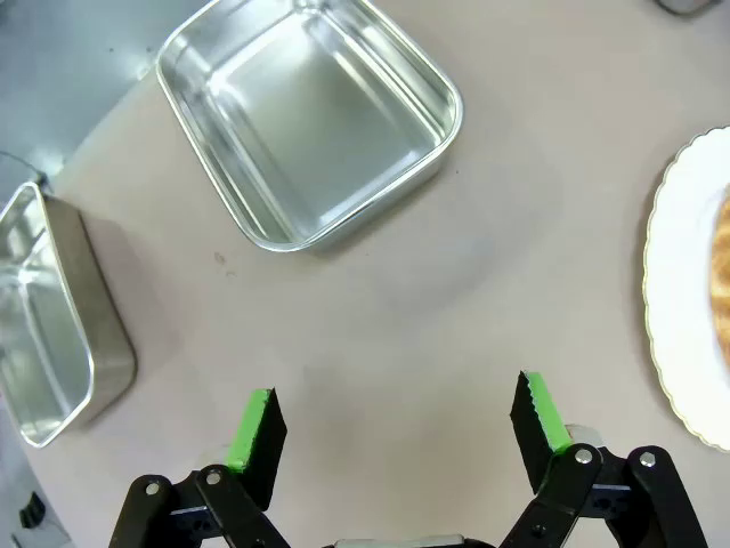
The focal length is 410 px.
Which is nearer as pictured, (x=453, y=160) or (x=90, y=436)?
(x=453, y=160)

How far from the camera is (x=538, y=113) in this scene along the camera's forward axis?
0.231 m

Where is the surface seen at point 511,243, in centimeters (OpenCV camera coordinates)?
(8.5, -2.1, 22.8)

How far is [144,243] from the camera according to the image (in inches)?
10.72

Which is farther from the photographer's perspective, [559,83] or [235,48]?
[235,48]

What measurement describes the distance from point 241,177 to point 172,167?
6.9cm

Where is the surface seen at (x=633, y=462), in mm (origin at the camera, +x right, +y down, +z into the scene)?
(68, 46, 81)

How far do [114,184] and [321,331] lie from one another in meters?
0.208

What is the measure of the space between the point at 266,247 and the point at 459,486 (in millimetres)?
175

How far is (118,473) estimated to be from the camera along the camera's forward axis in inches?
10.44

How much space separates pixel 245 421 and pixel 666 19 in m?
0.385

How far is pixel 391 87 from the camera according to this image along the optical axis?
24.7 centimetres

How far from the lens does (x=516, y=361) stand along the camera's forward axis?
22.2 centimetres

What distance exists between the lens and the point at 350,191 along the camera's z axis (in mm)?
247

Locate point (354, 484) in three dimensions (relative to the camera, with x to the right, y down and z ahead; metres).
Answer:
(-0.007, 0.125, 0.233)

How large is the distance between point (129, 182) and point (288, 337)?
0.179 metres

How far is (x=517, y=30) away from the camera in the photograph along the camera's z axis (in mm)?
237

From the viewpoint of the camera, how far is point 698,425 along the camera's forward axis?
0.184m

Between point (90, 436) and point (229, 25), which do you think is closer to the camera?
point (229, 25)

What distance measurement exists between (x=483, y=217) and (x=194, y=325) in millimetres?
196

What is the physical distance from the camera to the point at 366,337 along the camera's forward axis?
23.9 centimetres
